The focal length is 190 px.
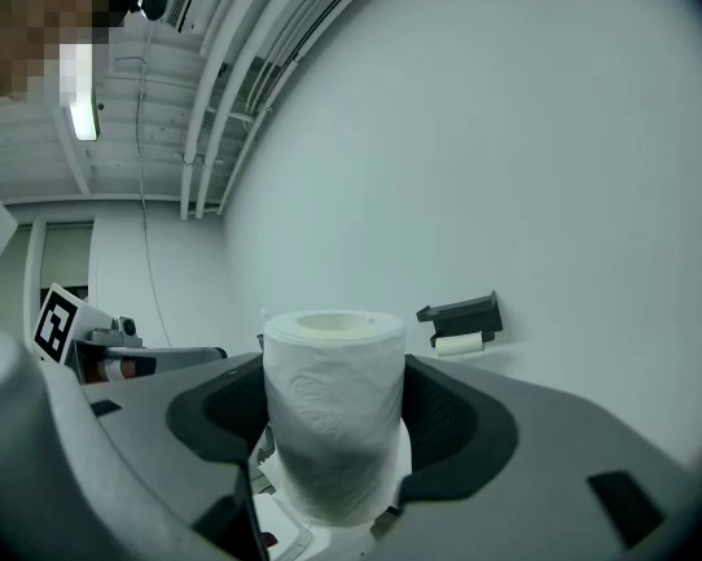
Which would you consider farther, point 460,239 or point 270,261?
point 270,261

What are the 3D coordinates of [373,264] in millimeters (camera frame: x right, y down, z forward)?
(81, -54, 688)

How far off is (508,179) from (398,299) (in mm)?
466

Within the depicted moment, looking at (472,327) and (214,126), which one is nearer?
(472,327)

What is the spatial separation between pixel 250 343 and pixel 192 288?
104.0cm

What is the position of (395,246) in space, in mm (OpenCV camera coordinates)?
(145, -107, 617)

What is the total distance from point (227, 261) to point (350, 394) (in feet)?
8.83

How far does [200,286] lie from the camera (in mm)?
2011

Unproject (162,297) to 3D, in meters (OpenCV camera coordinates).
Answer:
(-2.140, 0.257, 1.702)

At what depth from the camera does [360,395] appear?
0.230 ft

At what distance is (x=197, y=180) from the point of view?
5.954ft

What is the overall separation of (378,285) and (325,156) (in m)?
0.64

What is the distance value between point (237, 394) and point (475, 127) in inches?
26.52

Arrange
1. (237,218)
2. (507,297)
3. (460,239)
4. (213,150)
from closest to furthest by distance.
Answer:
(507,297)
(460,239)
(213,150)
(237,218)

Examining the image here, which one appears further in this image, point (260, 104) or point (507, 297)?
point (260, 104)

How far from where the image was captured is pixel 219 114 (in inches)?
37.66

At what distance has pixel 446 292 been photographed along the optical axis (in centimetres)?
52.5

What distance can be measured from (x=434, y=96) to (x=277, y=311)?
1374mm

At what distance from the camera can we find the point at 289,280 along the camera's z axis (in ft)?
3.65

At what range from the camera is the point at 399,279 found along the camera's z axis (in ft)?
2.04

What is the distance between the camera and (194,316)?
1.89 metres

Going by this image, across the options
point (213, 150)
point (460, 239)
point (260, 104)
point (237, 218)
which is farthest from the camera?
point (237, 218)

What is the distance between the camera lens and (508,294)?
41.3 centimetres
